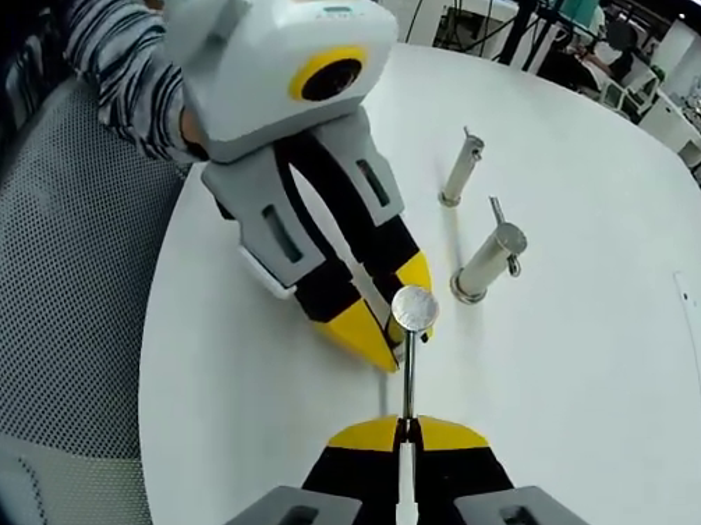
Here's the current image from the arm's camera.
[request] Quick one: depth of the thin cotter pin near (409, 366)?
(A) 391 mm
(B) 215 mm
(C) 711 mm
(D) 118 mm
[reply] D
[request] Find the depth of the surface at (209, 210).
(A) 437 mm
(B) 218 mm
[reply] B
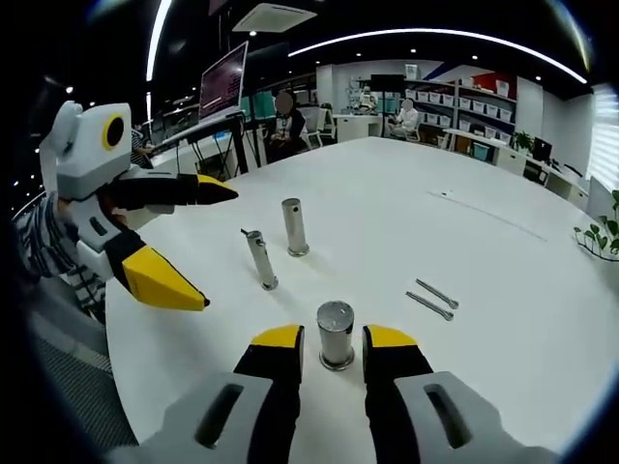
[request] Quick one: depth of the back pin near (295, 227)?
(A) 473 mm
(B) 217 mm
[reply] B
[request] Find the depth of the surface at (293, 79).
(A) 1115 mm
(B) 2257 mm
(C) 4571 mm
(D) 551 mm
[reply] C
